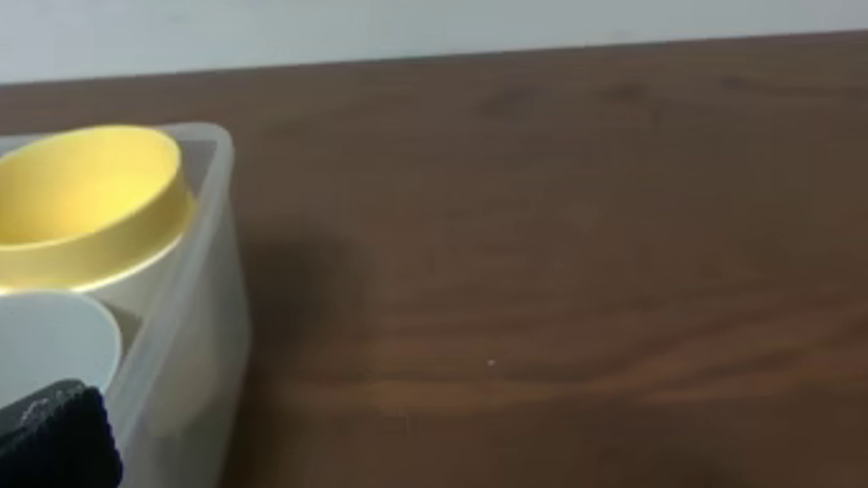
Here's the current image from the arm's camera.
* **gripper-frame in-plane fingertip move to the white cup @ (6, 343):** 15.1 cm left; 8.6 cm down
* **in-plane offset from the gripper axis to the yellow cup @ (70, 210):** 15.9 cm left; 7.4 cm down
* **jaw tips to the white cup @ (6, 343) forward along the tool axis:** 13.4 cm
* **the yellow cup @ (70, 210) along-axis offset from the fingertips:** 19.7 cm
